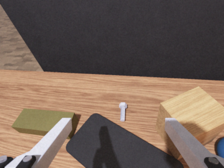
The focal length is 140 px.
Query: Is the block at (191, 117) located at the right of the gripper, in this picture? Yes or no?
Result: yes
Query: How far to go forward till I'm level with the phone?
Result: Close to 5.5 cm.
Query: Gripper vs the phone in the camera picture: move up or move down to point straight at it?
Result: Looks like down.
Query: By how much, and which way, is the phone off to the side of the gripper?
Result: 0.3 cm to the left, roughly.
